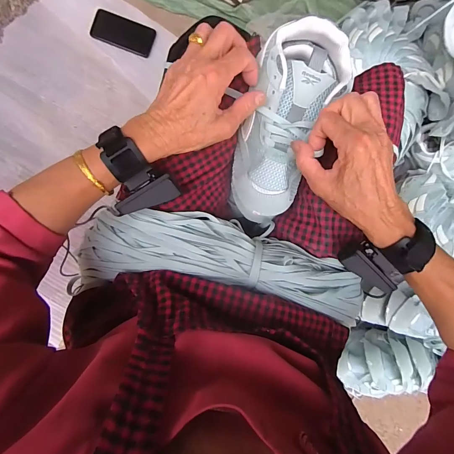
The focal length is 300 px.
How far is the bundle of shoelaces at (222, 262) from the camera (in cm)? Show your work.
Edge pixels: (80, 246), (361, 285)
Real size parallel to the image plane: about 35.3 cm
Size in the image = sqrt((361 - 80)^2 + (285 - 246)^2) = 284 px
Distance = focal length * real size / size in the image = 300 * 35.3 / 284 = 37.3 cm
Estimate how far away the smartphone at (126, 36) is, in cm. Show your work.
Edge pixels: (93, 22), (153, 45)
Real size parallel to the image plane: about 16.5 cm
Size in the image = sqrt((153 - 93)^2 + (45 - 22)^2) = 64 px
Distance = focal length * real size / size in the image = 300 * 16.5 / 64 = 77.3 cm
